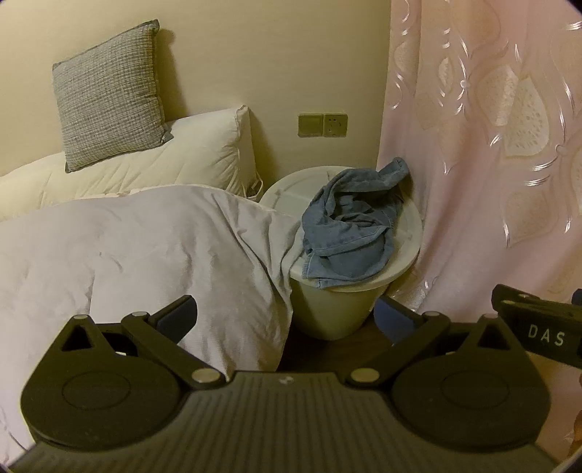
**Question:** What's the distance to the grey cushion near 110,94 from the camera position?
**Answer:** roughly 57.0 cm

**Question:** In terms of depth, which comes first from the camera: the wall socket near 328,124 or the pale grey duvet near 128,261?
**Answer:** the pale grey duvet

**Question:** 40 cm: is the white pillow near 175,159 farther than that from the camera? Return a boolean.
**Answer:** true

**Question:** Range to the pale bin near 338,313?
**Answer:** roughly 81.5 cm

